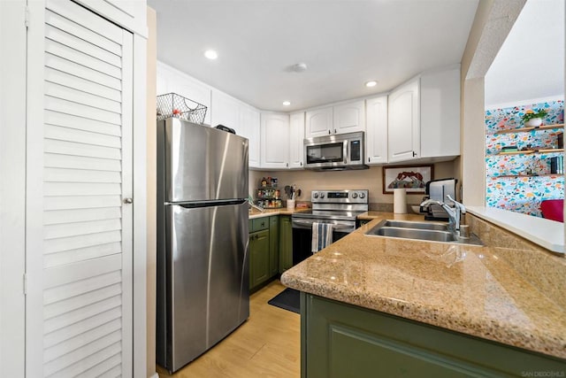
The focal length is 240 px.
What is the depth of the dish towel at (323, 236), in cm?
257.8
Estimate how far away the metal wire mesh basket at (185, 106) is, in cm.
191.3
